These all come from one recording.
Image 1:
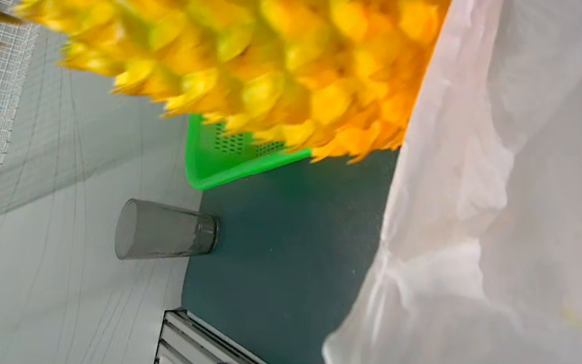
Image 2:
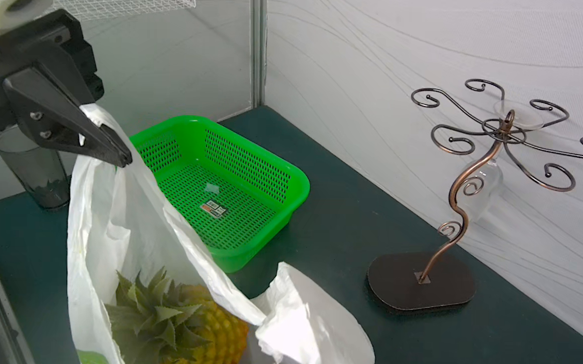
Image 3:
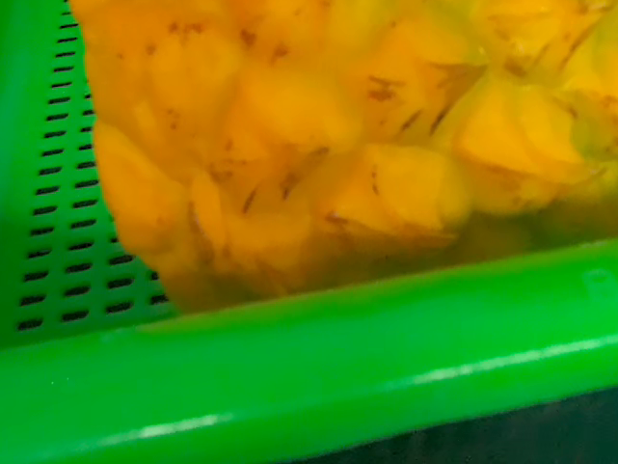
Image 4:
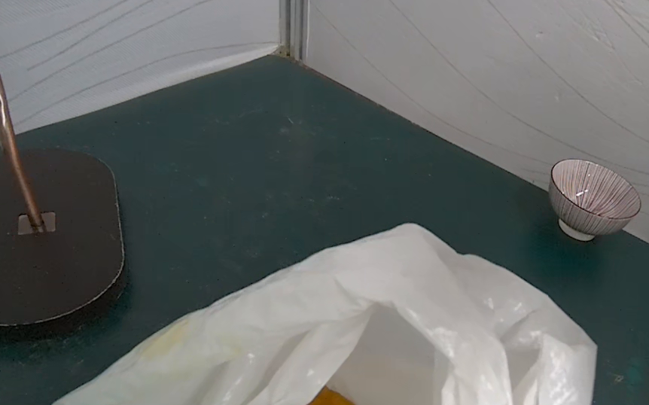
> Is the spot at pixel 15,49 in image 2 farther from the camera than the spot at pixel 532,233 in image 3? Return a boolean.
True
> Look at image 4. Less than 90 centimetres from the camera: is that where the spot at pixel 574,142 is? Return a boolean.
True
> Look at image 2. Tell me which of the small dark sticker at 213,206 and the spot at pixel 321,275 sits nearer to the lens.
spot at pixel 321,275
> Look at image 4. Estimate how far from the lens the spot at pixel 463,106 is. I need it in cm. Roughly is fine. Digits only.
74
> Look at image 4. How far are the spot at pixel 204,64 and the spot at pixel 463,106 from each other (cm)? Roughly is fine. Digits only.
36
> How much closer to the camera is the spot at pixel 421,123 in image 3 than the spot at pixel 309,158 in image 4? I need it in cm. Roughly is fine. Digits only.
55
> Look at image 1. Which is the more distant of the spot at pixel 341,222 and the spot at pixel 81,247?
spot at pixel 81,247
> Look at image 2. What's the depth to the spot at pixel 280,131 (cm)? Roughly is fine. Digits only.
101
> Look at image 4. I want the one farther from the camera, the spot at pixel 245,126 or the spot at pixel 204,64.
spot at pixel 204,64
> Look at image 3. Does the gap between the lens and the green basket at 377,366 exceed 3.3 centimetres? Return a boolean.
True
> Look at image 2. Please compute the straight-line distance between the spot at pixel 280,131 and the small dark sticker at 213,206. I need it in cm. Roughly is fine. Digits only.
35
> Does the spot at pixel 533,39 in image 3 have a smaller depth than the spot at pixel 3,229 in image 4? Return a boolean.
True
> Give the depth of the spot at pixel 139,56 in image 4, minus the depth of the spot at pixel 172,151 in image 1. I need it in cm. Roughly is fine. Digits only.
-19
